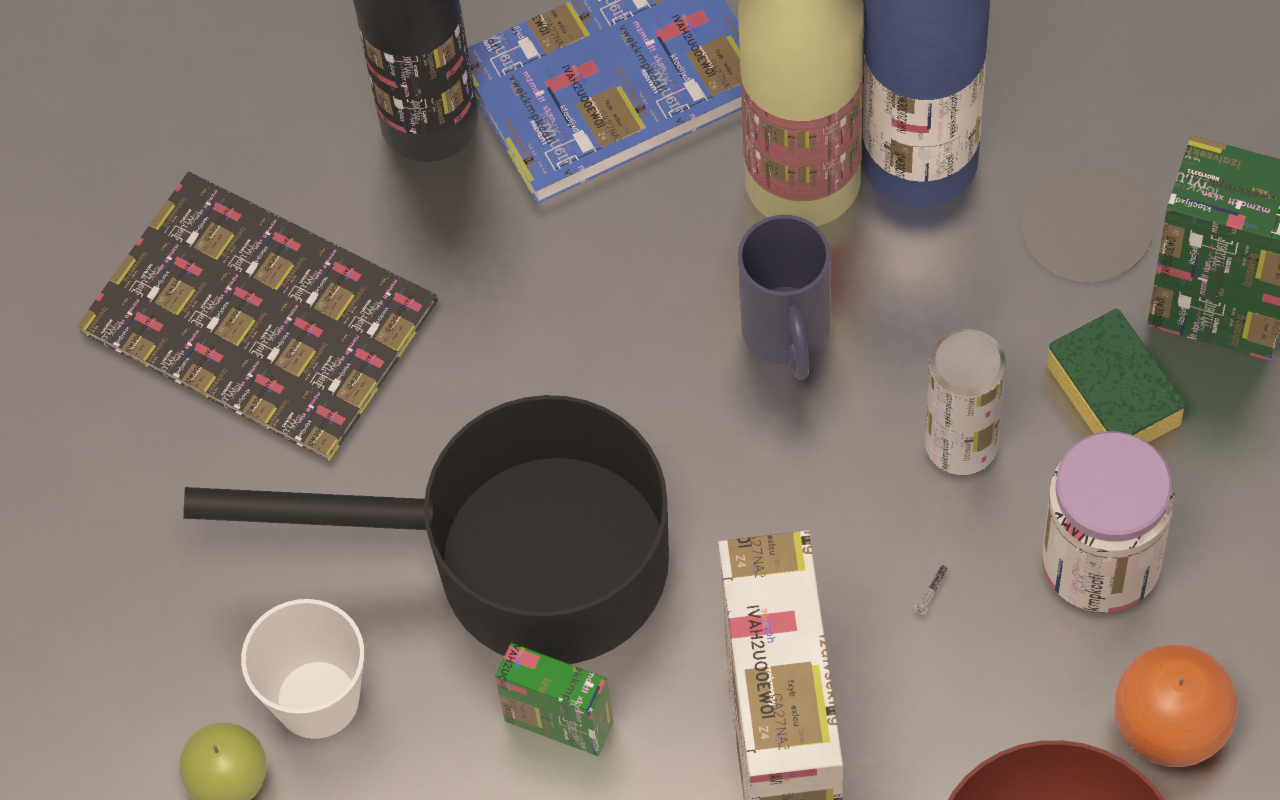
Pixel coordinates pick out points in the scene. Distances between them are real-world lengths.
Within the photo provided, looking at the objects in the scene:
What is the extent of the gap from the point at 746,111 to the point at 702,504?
28.6 centimetres

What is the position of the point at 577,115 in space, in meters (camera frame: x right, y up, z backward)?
(-0.047, 0.216, -2.758)

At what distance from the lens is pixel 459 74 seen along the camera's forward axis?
269.0cm

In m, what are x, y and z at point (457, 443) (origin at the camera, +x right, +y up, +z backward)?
(-0.129, -0.031, -2.561)

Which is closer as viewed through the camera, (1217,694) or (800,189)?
(1217,694)

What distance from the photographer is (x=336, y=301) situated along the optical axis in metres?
2.704

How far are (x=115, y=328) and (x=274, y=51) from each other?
0.269m

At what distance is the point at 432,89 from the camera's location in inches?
105.46

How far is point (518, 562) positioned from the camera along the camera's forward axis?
2.609 m

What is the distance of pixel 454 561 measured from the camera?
2.612m

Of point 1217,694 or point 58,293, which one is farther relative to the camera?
point 58,293

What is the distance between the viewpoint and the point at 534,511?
2627 mm

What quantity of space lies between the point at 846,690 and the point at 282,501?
1.370 ft

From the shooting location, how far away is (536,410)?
257.9 centimetres

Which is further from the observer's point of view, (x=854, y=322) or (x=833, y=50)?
(x=854, y=322)

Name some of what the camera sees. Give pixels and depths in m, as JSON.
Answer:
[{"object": "pot", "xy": [518, 525], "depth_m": 2.622}, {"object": "cup", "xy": [306, 666], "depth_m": 2.580}]

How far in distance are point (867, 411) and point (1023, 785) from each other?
32.0 centimetres

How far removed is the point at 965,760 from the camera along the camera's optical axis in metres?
2.530
